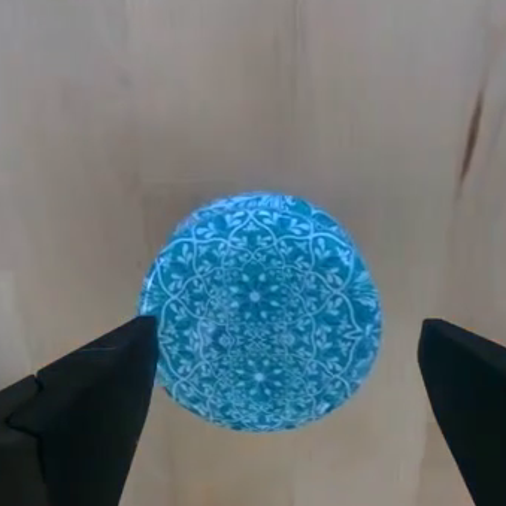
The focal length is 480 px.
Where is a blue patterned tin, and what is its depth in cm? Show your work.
Location: (260, 311)
Edges: (230, 198), (290, 427)
Apparent size = √((290 - 230)² + (427 - 198)²) = 237 px
Real size ≈ 5.7 cm
Depth = focal length · real size / apparent size = 480 · 5.7 / 237 = 11.5 cm
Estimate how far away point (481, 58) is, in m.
0.135
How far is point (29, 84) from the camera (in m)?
0.142
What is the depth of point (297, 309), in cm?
10.9
